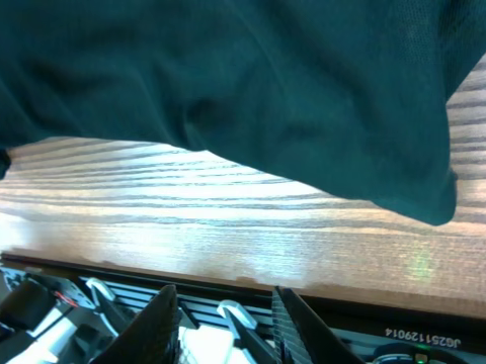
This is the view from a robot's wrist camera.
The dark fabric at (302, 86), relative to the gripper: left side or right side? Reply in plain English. The dark fabric at (302, 86) is positioned to the gripper's right.
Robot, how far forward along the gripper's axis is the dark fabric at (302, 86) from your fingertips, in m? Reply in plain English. The approach depth from the fingertips to the dark fabric at (302, 86) is about 0.088 m.
